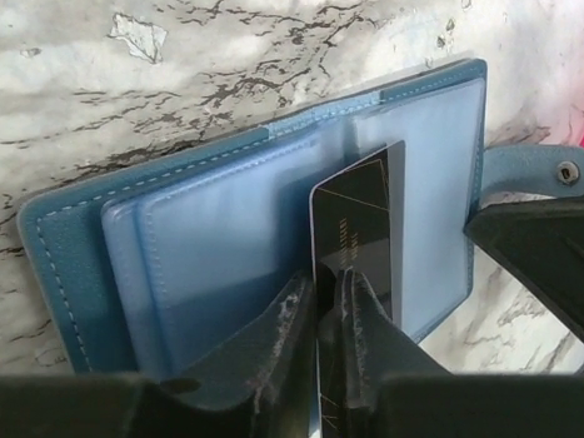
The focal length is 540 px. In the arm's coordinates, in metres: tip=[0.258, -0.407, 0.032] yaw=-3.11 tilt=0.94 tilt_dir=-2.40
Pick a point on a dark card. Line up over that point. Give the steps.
Dark card: pixel (360, 214)
Spot straight below the gripper: (289, 265)
Error right in the picture ≈ 0.014 m
Error up in the picture ≈ 0.017 m
Picture right, in the arm's axes = (cos(yaw), sin(yaw)) = (cos(-3.11), sin(-3.11)) = (-1.000, -0.032)
Picture up, in the arm's axes = (-sin(yaw), cos(yaw)) = (0.032, -1.000)
Move = error right × picture right + error up × picture up = 0.014 × (-1.000, -0.032) + 0.017 × (0.032, -1.000) = (-0.013, -0.017) m
Target = tip + move = (0.258, -0.407) + (-0.013, -0.017) = (0.245, -0.424) m
Distance to move = √((-0.013)² + (-0.017)²) = 0.021 m
Lined up before moving (within 0.02 m)? 0.021 ≥ 0.02, so no
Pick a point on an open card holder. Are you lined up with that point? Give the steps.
Open card holder: pixel (194, 244)
Spot straight below the gripper: (289, 265)
Error right in the picture ≈ -0.036 m
Error up in the picture ≈ 0.020 m
Picture right, in the arm's axes = (cos(yaw), sin(yaw)) = (cos(-3.11), sin(-3.11)) = (-1.000, -0.032)
Picture up, in the arm's axes = (-sin(yaw), cos(yaw)) = (0.032, -1.000)
Move = error right × picture right + error up × picture up = -0.036 × (-1.000, -0.032) + 0.020 × (0.032, -1.000) = (0.037, -0.019) m
Target = tip + move = (0.258, -0.407) + (0.037, -0.019) = (0.295, -0.426) m
Distance to move = √(0.037² + (-0.019)²) = 0.042 m
Lined up (within 0.02 m)? 0.042 ≥ 0.02, so no
